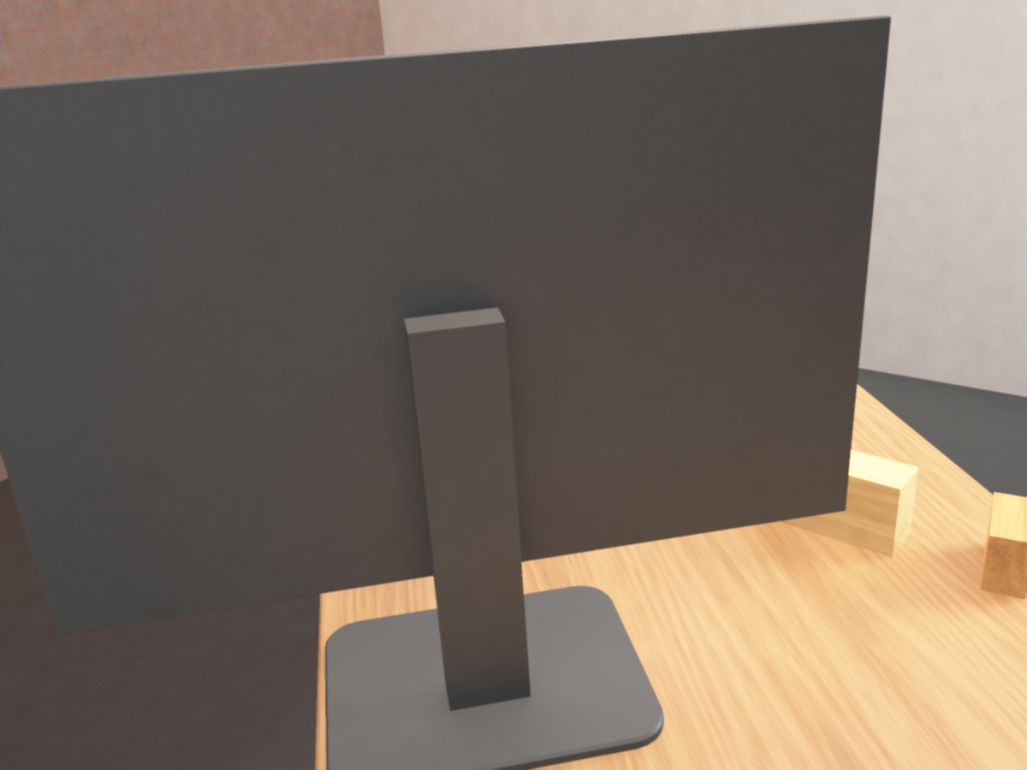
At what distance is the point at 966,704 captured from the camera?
25.18 inches

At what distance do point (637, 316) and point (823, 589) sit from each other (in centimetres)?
31.3

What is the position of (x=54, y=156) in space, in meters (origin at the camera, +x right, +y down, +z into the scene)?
(-0.233, -0.116, 0.494)

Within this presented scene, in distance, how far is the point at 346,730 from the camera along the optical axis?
2.095 feet

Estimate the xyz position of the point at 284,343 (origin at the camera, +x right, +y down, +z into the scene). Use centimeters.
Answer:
(-13.1, -2.4, 55.5)

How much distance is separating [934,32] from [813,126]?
2593 millimetres

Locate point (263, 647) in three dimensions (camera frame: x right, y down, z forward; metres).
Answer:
(-0.548, 0.574, 2.129)

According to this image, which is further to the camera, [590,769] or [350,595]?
[350,595]

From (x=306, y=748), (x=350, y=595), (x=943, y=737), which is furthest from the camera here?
(x=306, y=748)

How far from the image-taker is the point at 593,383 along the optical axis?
1.973ft

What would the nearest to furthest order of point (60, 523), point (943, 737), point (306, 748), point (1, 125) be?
point (1, 125), point (60, 523), point (943, 737), point (306, 748)

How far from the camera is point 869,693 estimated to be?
0.654 meters

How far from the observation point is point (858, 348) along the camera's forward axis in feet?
2.056

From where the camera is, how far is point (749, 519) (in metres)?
0.665

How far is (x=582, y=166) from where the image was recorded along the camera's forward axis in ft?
1.792

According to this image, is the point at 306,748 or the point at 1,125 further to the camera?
the point at 306,748

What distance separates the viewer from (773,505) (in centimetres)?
66.3

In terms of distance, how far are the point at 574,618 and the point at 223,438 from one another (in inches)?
11.97

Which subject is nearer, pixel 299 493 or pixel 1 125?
pixel 1 125

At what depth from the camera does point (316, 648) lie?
2116mm

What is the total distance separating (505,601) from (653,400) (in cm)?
15.9

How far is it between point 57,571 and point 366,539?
0.184 metres

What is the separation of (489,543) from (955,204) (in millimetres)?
2754
